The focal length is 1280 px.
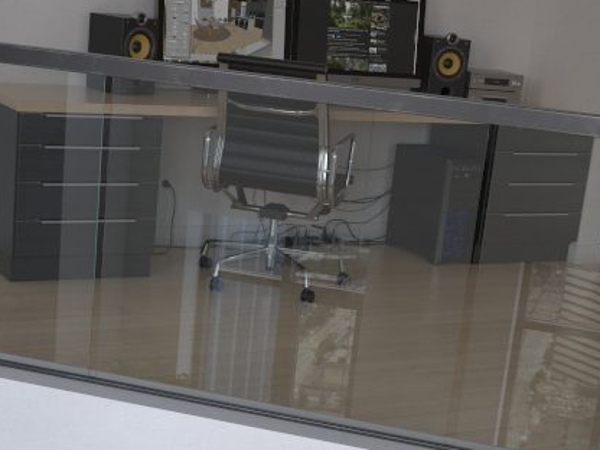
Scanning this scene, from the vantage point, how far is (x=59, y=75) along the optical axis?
3.42 metres

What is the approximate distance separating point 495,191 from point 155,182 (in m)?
0.89

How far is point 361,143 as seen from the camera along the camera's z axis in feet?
10.6

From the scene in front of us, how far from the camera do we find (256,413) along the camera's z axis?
3.42 meters

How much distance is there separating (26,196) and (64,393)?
1.80 ft

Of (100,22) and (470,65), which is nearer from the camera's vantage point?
(100,22)

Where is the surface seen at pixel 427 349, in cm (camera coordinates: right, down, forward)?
(33, 32, 328)

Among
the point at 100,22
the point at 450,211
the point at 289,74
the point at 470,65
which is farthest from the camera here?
the point at 470,65

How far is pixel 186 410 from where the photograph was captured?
341 cm

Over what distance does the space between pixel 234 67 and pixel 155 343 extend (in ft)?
6.80

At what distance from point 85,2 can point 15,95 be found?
7.79 feet

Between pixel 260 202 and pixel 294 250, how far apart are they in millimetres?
152

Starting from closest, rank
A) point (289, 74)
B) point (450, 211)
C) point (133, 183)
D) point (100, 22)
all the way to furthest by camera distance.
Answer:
point (450, 211) < point (133, 183) < point (289, 74) < point (100, 22)

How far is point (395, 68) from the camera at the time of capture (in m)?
6.41

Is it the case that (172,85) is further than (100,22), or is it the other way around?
(100,22)

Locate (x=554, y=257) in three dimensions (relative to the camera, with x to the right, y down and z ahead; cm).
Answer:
(62, 8, 315)

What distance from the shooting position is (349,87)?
320 cm

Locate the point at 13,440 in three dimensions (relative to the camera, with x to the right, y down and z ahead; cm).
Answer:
(-80, 60, 354)

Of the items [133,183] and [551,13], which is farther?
[551,13]

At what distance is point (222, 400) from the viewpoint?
11.3 ft

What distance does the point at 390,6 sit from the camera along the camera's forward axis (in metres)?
6.35

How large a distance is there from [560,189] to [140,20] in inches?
115

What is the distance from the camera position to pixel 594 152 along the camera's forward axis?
3.08 metres
